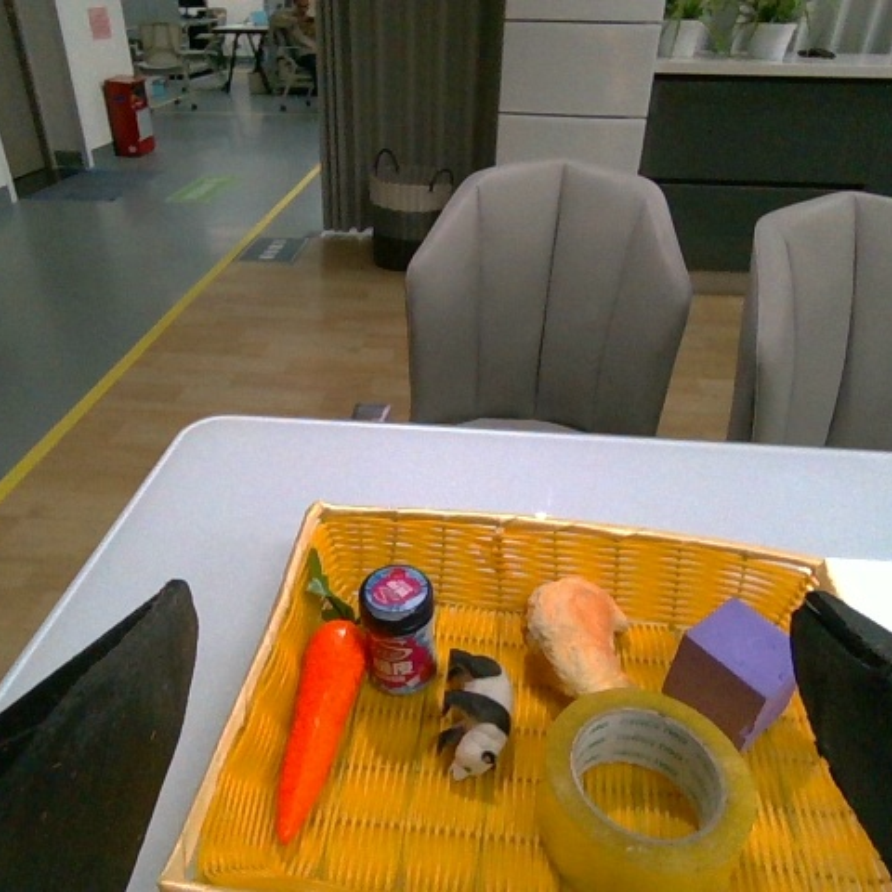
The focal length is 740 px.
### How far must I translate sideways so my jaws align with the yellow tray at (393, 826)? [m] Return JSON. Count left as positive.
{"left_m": 0.023}

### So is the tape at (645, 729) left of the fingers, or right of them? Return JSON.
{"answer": "right"}

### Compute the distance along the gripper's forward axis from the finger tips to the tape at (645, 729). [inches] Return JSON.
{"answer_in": 8.4}

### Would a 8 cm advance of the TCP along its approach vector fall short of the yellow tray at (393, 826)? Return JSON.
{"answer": true}

